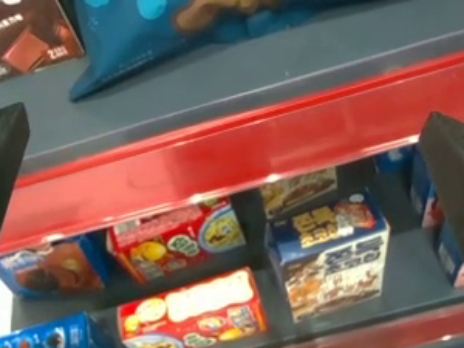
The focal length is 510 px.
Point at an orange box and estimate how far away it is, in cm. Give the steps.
Position in the image: (206, 313)
Edge pixels: (121, 339), (259, 298)
Apparent size = √((259 - 121)² + (339 - 298)²) = 144 px
Real size ≈ 14.6 cm
Distance from the camera = focal length × real size / apparent size = 510 × 14.6 / 144 = 51.7 cm
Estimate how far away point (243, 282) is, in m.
0.526
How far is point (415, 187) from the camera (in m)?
0.589
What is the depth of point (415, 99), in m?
0.246
